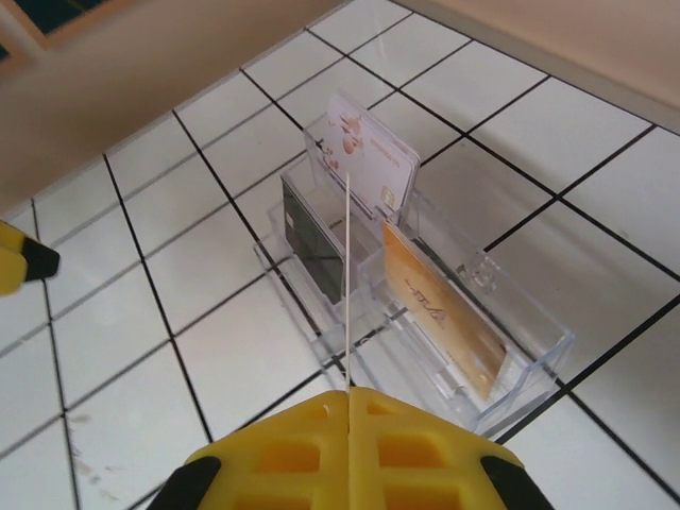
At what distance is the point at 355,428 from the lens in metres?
0.072

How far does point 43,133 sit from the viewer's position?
521 millimetres

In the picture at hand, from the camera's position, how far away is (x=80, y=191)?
0.485m

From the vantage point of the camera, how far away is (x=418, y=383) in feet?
0.866

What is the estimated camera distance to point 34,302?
0.405 m

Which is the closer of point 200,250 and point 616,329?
point 616,329

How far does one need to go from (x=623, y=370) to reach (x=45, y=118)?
0.641 meters

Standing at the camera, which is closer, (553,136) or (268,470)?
(268,470)

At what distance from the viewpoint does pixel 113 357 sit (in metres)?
0.342

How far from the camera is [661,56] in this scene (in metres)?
0.322

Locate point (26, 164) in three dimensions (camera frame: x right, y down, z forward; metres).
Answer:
(-0.398, -0.121, 0.527)

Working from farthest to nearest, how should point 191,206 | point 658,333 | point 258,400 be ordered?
point 191,206
point 258,400
point 658,333

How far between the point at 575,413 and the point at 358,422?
0.690ft

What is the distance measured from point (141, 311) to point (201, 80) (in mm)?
363

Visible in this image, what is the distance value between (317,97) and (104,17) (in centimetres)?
27.6

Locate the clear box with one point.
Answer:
[509, 372]

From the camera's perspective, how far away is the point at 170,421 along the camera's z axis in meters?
0.297

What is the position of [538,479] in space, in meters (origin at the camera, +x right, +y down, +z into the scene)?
(0.105, 0.116, 0.220)
